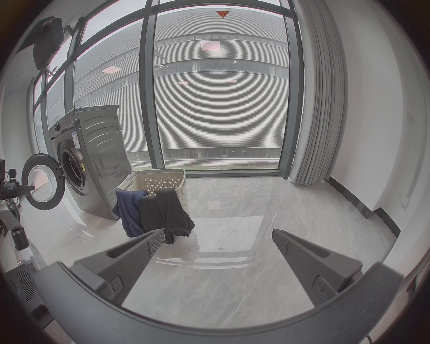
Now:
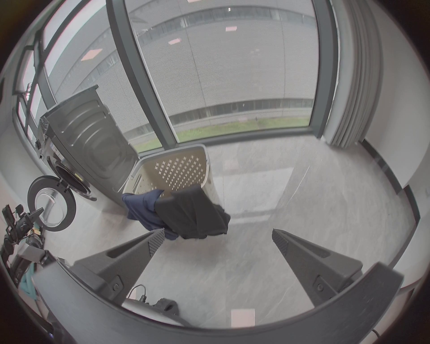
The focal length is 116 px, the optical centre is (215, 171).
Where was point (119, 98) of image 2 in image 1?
[129, 122]
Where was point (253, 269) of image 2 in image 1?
[210, 275]
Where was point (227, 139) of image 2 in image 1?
[207, 174]
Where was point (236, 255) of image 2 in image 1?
[196, 262]
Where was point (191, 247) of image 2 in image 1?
[158, 251]
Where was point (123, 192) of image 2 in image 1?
[117, 188]
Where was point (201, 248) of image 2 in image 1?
[166, 253]
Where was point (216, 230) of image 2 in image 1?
[180, 227]
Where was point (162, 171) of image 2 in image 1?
[149, 184]
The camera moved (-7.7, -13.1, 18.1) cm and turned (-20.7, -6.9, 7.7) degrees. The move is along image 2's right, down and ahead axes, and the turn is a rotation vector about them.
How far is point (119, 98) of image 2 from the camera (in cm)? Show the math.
Match in image 1: (129, 122)
Lens distortion: too large to triangulate
Depth by eye: about 77.4 cm
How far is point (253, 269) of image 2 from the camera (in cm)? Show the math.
Match in image 1: (210, 275)
Lens distortion: too large to triangulate
Depth by eye: about 41.7 cm
